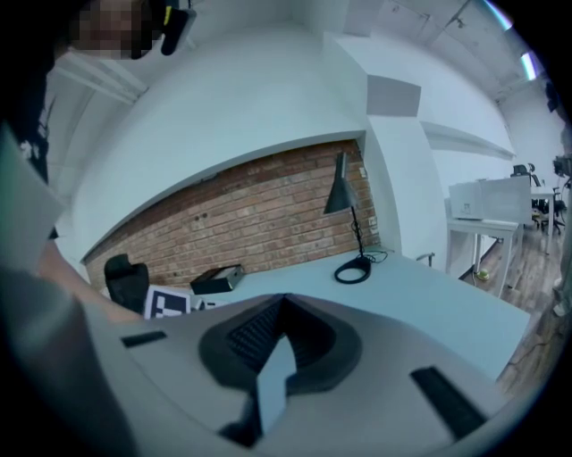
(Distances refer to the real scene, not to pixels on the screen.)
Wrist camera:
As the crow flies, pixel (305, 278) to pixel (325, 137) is 71.6cm.
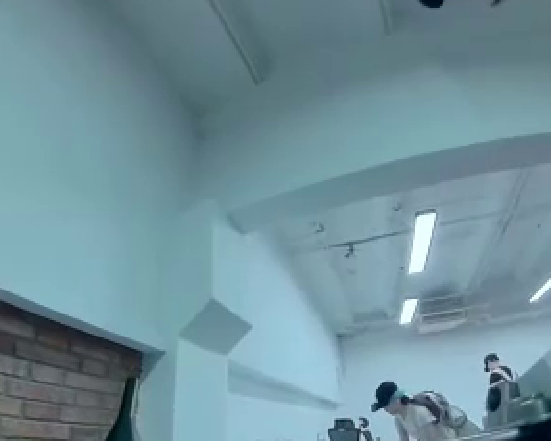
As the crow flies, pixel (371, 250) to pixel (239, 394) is 245.3cm.
